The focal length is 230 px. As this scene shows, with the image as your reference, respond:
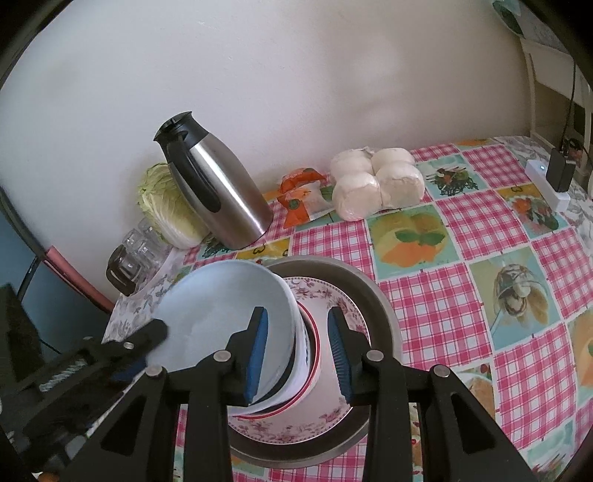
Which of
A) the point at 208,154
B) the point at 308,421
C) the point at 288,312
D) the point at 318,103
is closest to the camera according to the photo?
the point at 288,312

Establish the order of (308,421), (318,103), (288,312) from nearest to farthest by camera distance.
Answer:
(288,312), (308,421), (318,103)

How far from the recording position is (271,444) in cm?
14.5

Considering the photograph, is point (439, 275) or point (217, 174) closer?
point (439, 275)

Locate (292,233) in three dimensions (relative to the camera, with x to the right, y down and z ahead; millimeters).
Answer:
(-4, -38, 397)

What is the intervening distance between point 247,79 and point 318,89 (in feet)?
0.49

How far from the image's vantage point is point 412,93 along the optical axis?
34.5 cm

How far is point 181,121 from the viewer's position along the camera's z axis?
0.926 feet

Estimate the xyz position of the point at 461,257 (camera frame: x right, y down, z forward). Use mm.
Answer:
(213, 4, 235)

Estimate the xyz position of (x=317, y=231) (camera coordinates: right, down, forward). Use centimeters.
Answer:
(3.5, -3.8, 37.1)

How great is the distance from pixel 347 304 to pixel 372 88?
0.43m

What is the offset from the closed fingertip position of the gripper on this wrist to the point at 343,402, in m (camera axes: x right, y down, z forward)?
(0.040, 0.090, 0.034)

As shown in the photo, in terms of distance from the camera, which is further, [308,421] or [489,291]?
[489,291]

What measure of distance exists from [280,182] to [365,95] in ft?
0.96

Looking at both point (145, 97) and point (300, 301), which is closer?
point (300, 301)

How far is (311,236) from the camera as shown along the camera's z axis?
14.61 inches

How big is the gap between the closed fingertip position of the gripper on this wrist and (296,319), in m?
0.002

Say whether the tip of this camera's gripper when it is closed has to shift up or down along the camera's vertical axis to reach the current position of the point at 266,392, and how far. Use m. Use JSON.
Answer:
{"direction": "down", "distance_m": 0.041}

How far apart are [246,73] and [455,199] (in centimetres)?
45.6

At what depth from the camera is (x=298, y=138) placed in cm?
46.1

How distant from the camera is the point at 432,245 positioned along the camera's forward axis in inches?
10.43

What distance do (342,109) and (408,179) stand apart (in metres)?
0.24

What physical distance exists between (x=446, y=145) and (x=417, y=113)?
9.4 cm

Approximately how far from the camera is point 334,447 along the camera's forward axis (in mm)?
127

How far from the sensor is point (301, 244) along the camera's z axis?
0.37 m

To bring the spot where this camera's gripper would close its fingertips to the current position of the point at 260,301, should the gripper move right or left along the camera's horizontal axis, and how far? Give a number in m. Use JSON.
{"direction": "left", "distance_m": 0.025}

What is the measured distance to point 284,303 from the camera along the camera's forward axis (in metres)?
0.14
